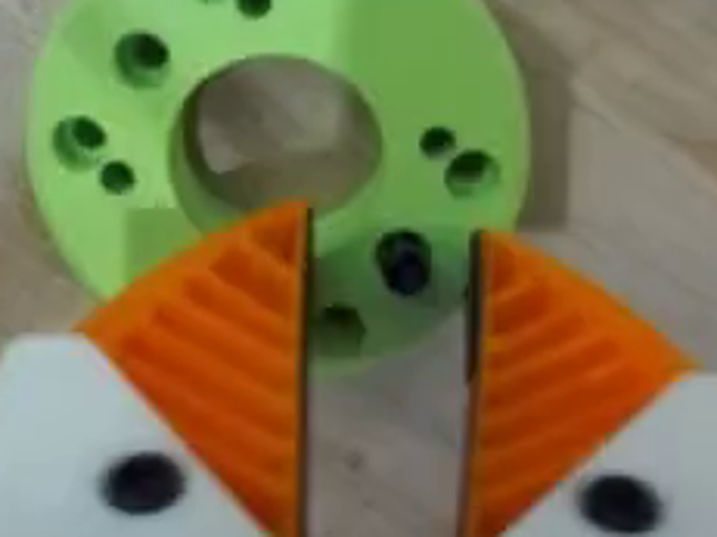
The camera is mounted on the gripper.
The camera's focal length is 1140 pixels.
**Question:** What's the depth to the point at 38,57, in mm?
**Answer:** Around 211 mm.

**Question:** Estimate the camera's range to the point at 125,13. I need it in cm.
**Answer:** Around 18.8 cm.

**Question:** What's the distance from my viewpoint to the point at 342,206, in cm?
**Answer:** It's 21.0 cm away.

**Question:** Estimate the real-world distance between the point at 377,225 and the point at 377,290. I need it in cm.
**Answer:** Best guess: 1.3 cm.

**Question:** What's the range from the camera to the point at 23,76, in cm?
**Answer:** Its depth is about 21.2 cm.

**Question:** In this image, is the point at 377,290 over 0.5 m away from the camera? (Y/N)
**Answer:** N.

